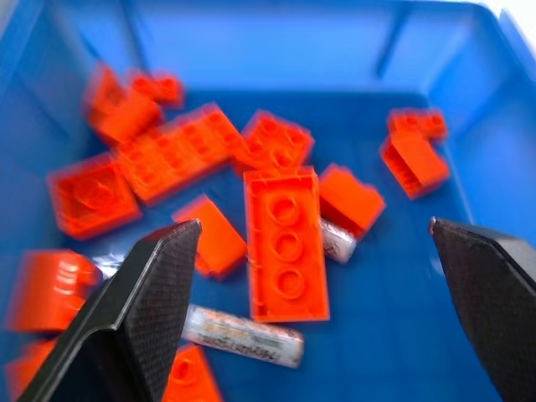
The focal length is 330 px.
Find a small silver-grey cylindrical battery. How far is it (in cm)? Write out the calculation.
Position in the image: (272, 343)
Edge pixels: (240, 353), (248, 319)
Span in pixels = √((248 − 240)² + (353 − 319)²) = 35 px
Physical span ≈ 1.4 cm
Distance = focal length × physical span / span in pixels = 330 × 1.4 / 35 = 13.2 cm
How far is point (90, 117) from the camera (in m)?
0.187
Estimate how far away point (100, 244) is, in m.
0.160
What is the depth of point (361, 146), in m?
0.199
